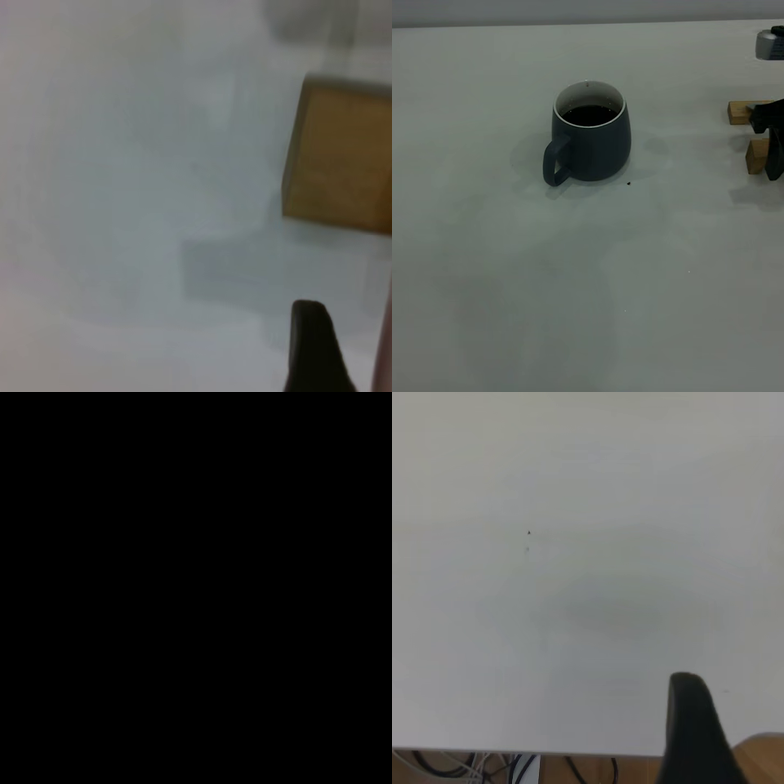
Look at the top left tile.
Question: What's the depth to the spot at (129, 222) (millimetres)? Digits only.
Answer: 168

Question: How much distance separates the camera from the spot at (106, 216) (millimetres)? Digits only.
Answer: 169

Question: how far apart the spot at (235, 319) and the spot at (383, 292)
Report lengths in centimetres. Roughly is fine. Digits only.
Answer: 5

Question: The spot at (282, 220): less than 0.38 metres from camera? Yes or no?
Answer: Yes

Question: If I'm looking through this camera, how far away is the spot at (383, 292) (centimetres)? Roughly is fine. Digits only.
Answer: 16

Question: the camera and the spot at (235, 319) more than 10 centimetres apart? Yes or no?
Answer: Yes

